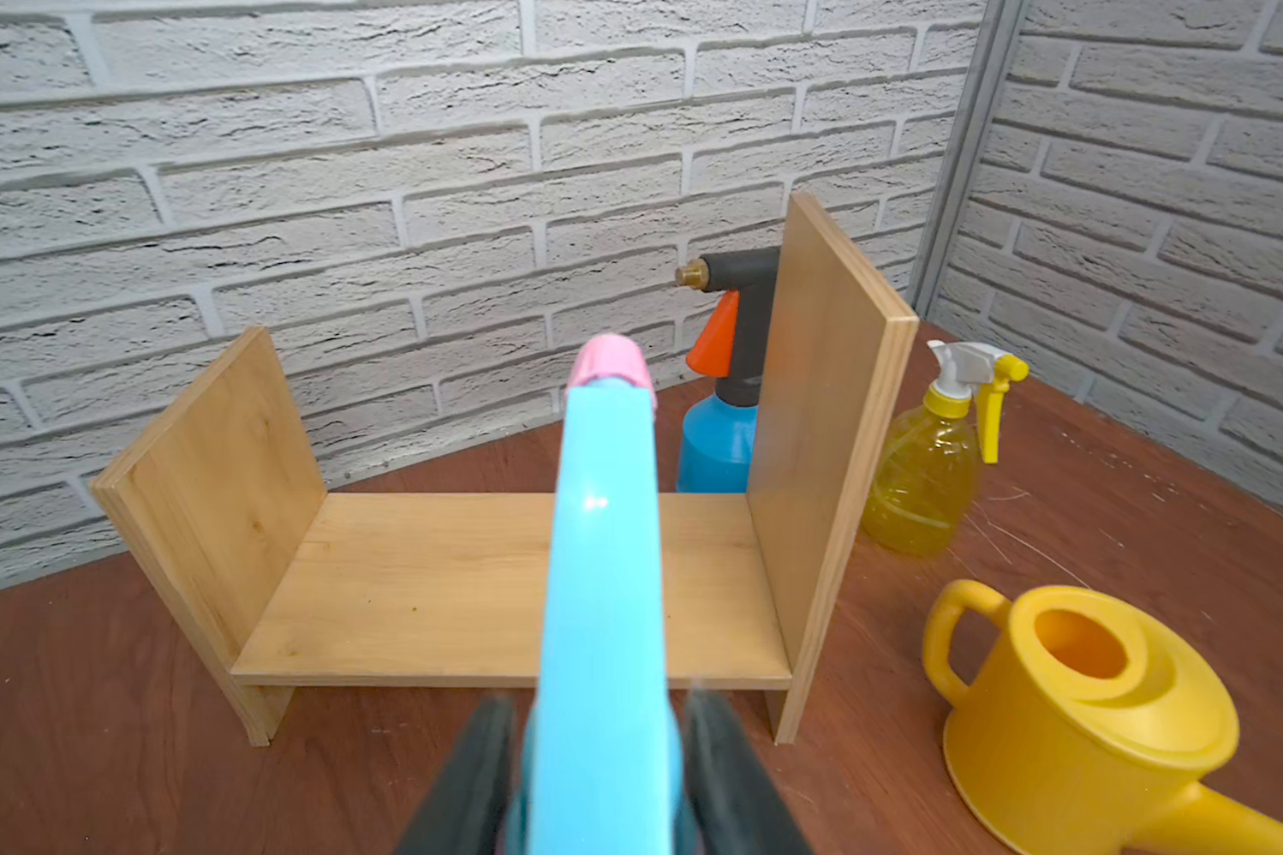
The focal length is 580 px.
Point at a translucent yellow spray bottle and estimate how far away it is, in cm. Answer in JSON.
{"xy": [933, 456], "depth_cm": 45.3}
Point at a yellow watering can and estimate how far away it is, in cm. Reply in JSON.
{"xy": [1092, 720], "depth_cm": 27.7}
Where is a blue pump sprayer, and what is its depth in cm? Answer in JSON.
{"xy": [721, 421], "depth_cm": 47.1}
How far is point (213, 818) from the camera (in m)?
0.356
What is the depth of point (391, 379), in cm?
59.9
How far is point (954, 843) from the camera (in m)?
0.340
